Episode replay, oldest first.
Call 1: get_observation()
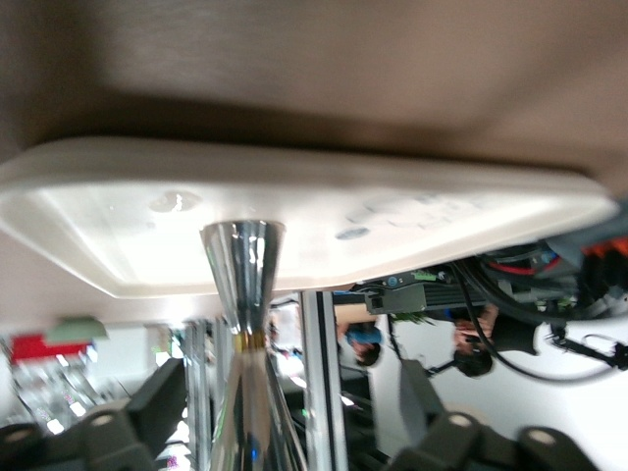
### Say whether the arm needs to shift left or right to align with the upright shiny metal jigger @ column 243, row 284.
left

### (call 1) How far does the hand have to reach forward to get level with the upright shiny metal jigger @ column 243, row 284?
10 millimetres

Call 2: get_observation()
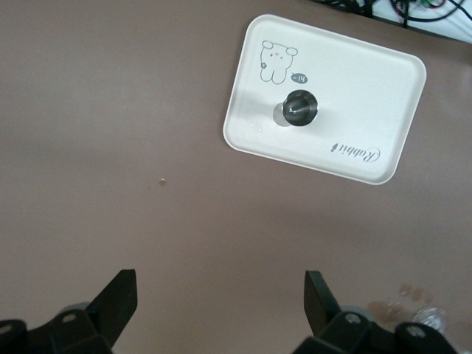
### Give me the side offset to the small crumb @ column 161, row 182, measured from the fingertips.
left: 124 millimetres

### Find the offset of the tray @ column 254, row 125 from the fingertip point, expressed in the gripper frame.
right: 38 millimetres / up: 126 millimetres / forward: 336 millimetres

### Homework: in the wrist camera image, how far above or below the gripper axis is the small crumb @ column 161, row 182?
up: 28 millimetres

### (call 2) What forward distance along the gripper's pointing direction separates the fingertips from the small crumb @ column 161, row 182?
340 millimetres

